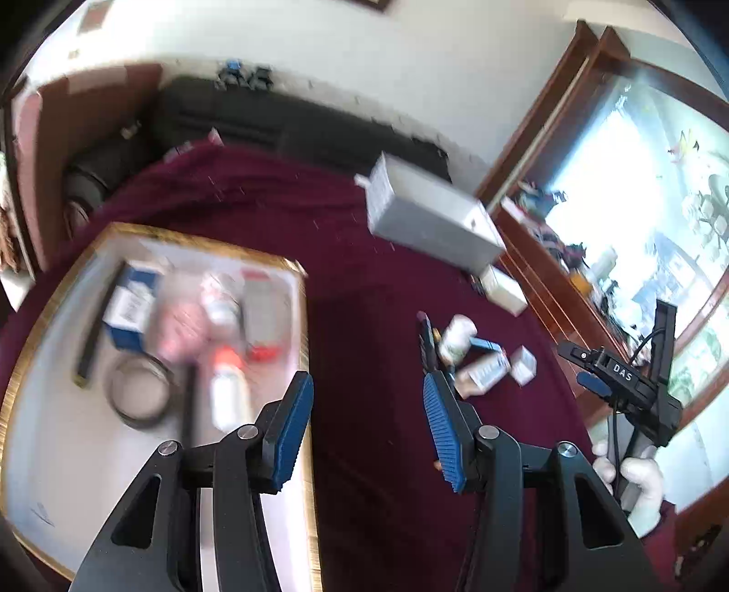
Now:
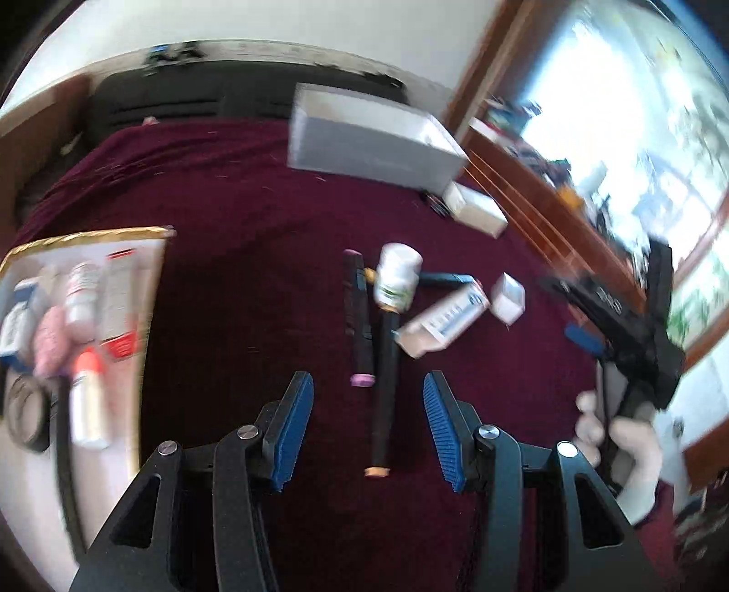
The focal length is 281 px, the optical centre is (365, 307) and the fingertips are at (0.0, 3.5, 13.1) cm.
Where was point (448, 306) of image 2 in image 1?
[484, 364]
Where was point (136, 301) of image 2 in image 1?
[283, 323]
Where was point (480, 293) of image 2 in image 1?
[504, 358]
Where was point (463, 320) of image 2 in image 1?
[494, 376]
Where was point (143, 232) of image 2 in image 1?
[277, 263]
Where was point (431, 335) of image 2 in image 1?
[475, 383]
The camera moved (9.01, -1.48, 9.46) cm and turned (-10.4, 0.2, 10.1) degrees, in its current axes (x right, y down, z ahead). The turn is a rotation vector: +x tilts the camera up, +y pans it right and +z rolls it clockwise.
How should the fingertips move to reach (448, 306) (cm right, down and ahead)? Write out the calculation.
Same point in image 1: (484, 364)
Lens distortion: too large to triangulate
Estimated depth ≈ 28.0 cm
Right of the camera ≈ 8.5 cm
Down from the camera ≈ -0.1 cm
Offset = (right, down, depth) - fingertips = (8.5, -0.1, 28.0) - (0.0, 3.5, 13.1) = (8.5, -3.6, 14.9) cm
Between the fingers? no
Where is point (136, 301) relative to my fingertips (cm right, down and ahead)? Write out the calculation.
Same point in image 1: (283, 323)
Lens distortion: too large to triangulate
Estimated depth ≈ 15.8 cm
Right of the camera ≈ -17.1 cm
Down from the camera ≈ -0.4 cm
Offset = (right, down, depth) - fingertips = (-17.1, -0.4, 15.8) - (0.0, 3.5, 13.1) = (-17.1, -3.9, 2.7) cm
Between the fingers? no
